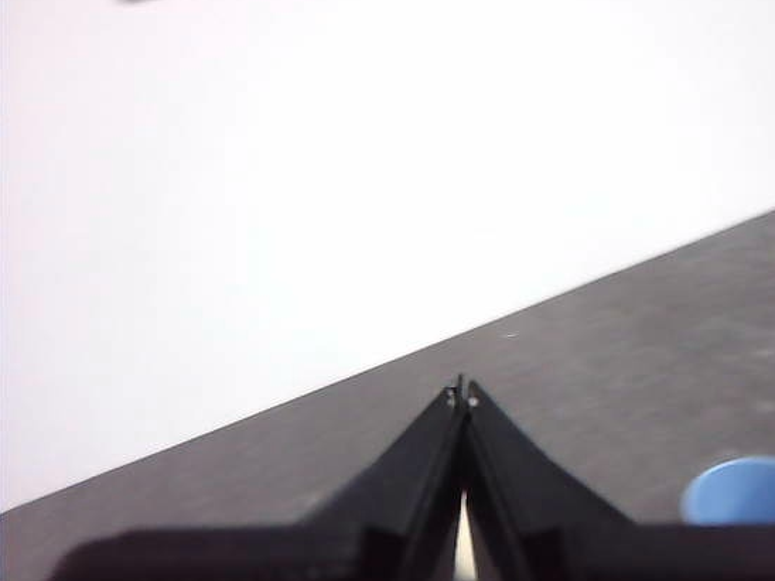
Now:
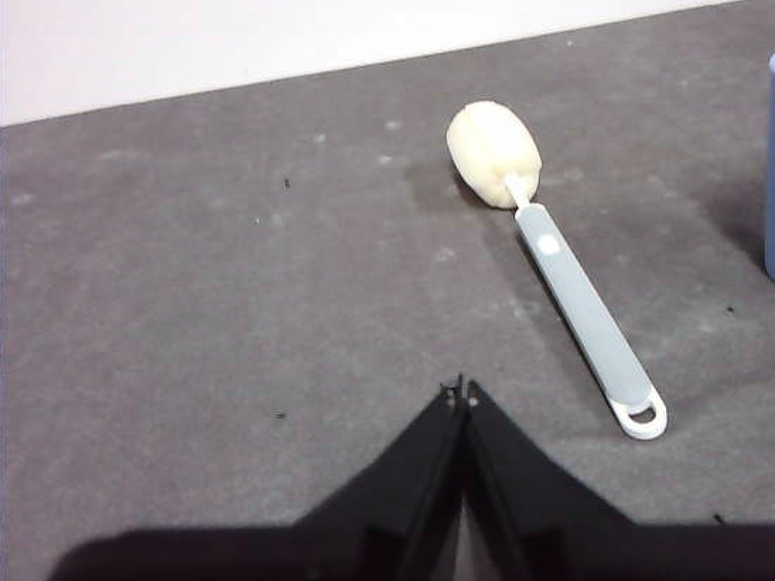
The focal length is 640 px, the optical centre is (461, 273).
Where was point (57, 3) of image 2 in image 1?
[39, 407]
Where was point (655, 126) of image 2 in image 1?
[590, 451]
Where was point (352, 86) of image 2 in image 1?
[318, 422]
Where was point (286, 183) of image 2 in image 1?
hidden
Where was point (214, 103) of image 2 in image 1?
[192, 464]
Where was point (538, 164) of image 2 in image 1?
hidden
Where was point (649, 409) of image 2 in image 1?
out of view
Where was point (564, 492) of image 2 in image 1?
on the gripper
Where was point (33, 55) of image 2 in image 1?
[18, 454]
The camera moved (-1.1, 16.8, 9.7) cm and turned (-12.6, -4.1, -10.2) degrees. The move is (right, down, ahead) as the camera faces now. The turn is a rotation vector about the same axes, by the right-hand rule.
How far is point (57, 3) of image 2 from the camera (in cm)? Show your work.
Same point in image 1: (39, 407)
Lens distortion: small
Corrected for the turn = (39, 407) rotated by (12.6, 4.1, 10.2) degrees = (101, 194)
Disparity in y = 194 - 3 = 191 px
Pixels from centre = 194 - 273 = -79 px
Depth = (focal length * move down - pixels from centre * move ahead) / disparity = (640 * 16.8 - (-79) * 9.7) / 191 = (10752 - (-766.3)) / 191 = 11518.3 / 191 = 60.3 cm
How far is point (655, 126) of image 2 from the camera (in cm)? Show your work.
Same point in image 1: (590, 451)
Lens distortion: small
Corrected for the turn = (590, 451) rotated by (12.6, 4.1, 10.2) degrees = (612, 331)
Disparity in y = 331 - 126 = 205 px
Pixels from centre = 331 - 273 = 58 px
Depth = (focal length * move down - pixels from centre * move ahead) / disparity = (640 * 16.8 - 58 * 9.7) / 205 = (10752 - 562.6) / 205 = 10189.4 / 205 = 49.7 cm
